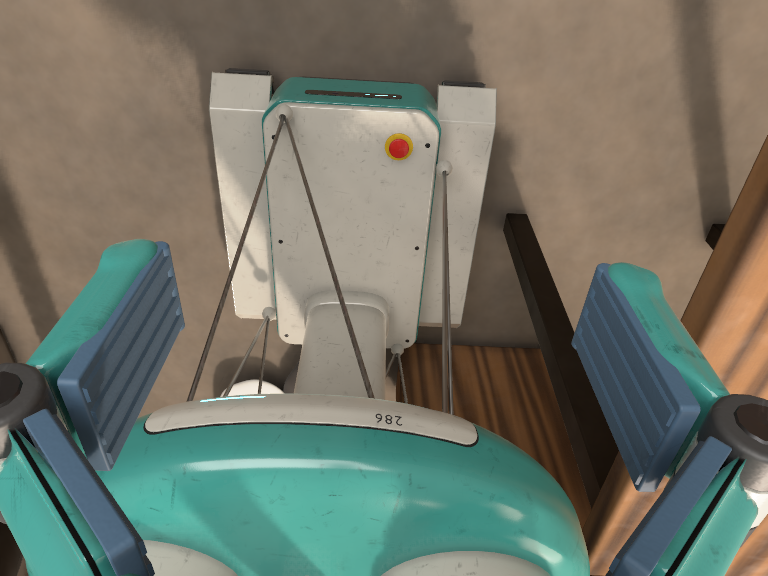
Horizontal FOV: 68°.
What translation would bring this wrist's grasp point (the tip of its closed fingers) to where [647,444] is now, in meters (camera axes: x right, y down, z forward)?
(0.049, 0.028, -0.031)

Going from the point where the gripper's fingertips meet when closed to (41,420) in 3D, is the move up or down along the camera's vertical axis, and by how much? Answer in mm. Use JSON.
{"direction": "down", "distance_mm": 19}

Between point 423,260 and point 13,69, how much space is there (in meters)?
0.873

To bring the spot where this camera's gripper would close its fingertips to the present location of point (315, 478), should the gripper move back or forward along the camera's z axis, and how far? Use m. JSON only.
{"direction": "forward", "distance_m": 0.289}

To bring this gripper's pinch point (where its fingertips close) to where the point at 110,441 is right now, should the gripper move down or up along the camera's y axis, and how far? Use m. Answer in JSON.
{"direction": "down", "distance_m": 0.027}

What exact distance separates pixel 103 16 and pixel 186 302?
663 mm

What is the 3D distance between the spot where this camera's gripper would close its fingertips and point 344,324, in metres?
0.934

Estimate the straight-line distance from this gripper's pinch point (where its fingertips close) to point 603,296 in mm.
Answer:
50

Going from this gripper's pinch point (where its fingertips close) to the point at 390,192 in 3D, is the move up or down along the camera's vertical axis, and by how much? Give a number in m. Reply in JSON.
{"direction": "up", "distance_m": 0.170}

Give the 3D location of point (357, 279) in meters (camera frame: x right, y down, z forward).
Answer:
(-0.052, -0.017, 1.121)

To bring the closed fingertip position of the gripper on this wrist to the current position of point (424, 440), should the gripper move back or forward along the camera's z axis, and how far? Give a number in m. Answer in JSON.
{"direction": "forward", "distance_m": 0.315}

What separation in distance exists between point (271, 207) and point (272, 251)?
0.097 meters

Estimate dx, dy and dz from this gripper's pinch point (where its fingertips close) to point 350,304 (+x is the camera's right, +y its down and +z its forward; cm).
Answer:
(-6.5, 3.1, 97.8)

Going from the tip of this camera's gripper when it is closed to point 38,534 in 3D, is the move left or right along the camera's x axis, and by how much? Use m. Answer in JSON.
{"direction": "left", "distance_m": 0.047}

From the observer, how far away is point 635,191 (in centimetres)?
124.5

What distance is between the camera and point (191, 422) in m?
0.453

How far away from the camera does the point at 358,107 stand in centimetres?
92.5

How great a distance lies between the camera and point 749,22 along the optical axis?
1042 mm

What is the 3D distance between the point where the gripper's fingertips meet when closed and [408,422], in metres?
0.341

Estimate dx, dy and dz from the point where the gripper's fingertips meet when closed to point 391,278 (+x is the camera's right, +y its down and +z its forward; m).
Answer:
(0.015, -0.020, 0.983)
